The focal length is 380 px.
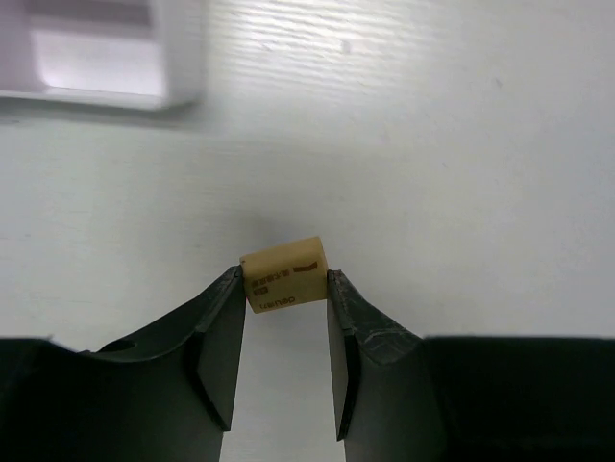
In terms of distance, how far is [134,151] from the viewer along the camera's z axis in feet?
0.731

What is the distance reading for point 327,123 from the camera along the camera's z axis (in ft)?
0.722

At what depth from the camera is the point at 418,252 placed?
0.250 m

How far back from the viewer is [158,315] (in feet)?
0.857

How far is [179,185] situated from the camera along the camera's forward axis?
0.756 feet

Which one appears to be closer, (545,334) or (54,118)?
(54,118)

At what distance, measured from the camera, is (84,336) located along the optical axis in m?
0.266

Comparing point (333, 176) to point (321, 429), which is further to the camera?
point (321, 429)

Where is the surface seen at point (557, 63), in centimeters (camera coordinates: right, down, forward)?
(14.6, -9.7, 21.2)

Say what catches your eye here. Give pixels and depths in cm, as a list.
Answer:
- tan eraser (284,274): 13.5 cm

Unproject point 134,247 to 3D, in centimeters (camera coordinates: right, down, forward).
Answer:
(-10.8, 0.9, 24.4)

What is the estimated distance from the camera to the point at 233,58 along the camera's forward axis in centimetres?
20.7

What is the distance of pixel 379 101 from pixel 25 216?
0.749 ft

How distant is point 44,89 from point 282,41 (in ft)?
0.444

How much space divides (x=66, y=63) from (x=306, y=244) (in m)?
0.175

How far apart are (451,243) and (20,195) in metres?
0.274

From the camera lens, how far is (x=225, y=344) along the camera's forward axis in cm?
10.5
